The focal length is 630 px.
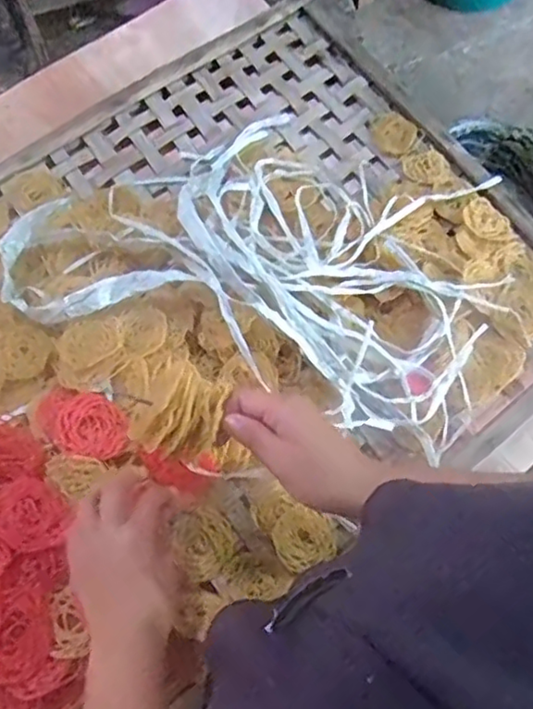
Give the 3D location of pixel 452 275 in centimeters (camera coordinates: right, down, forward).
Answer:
(20.5, -8.6, 68.8)

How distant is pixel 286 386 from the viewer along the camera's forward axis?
0.65m

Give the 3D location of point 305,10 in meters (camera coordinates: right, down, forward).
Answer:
(0.051, -0.449, 0.821)

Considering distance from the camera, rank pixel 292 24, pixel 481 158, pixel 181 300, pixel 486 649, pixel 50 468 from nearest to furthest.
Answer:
pixel 486 649 → pixel 50 468 → pixel 181 300 → pixel 292 24 → pixel 481 158

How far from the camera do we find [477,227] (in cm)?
72.4

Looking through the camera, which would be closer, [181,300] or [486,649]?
[486,649]

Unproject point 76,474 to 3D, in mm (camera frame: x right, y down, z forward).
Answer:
(-173, 110, 568)

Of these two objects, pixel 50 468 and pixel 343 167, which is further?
pixel 343 167

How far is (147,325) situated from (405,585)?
1.400 ft

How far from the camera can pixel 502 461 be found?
0.65 metres

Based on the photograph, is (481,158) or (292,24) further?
(481,158)

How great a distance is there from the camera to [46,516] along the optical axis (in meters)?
0.55

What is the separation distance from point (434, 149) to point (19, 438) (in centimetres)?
57.4

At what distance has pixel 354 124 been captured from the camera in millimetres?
781

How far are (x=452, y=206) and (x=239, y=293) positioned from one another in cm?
28.9

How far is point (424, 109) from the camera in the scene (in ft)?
5.68

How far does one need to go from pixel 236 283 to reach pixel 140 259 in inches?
5.00

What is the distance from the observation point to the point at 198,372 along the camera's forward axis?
0.63 metres

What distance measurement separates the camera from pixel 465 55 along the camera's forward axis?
169.5 centimetres

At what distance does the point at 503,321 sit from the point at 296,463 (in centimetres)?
34.9

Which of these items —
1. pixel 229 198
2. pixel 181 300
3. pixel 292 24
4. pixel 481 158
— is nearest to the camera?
pixel 181 300

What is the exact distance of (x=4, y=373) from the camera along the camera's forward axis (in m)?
0.61

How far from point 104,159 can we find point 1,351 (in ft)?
0.89
